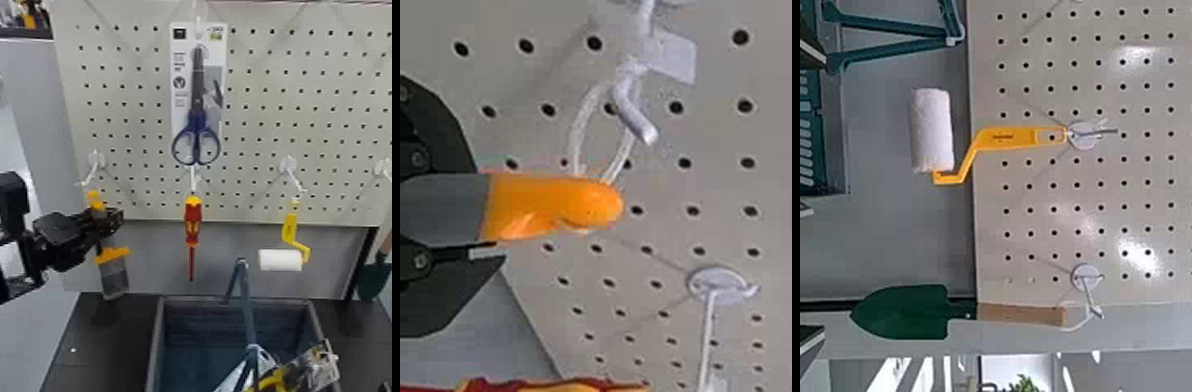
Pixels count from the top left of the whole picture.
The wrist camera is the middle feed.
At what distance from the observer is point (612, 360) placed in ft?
1.198

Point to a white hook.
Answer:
(631, 118)

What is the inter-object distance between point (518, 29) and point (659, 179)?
86 mm

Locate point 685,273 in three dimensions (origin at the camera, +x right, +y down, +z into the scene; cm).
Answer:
(5.0, 4.4, 28.2)

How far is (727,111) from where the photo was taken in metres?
0.209

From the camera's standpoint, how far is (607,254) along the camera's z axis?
29.0 centimetres

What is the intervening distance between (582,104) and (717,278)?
4.71 inches

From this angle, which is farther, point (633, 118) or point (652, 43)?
point (652, 43)

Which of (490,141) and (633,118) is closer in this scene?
(633,118)

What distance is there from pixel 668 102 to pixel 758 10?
53mm

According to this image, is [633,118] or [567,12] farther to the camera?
[567,12]

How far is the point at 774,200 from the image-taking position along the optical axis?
0.231 m

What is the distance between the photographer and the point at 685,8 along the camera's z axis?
18.8 cm

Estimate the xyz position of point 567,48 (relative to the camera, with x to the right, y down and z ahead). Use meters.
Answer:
(-0.010, -0.058, 0.214)

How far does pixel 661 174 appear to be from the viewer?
24.1cm

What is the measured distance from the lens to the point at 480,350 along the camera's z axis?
46.4 cm

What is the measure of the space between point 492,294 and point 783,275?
22.5cm

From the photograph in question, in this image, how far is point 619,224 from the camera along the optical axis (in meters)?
0.271
